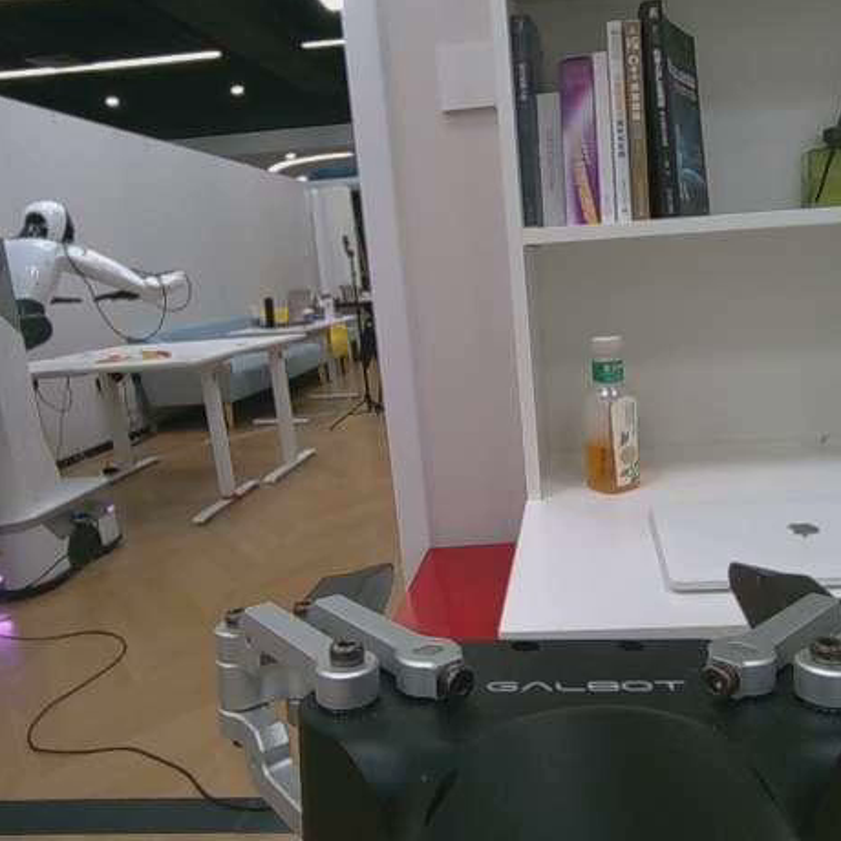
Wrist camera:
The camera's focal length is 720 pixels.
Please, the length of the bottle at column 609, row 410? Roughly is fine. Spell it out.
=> twenty-one centimetres
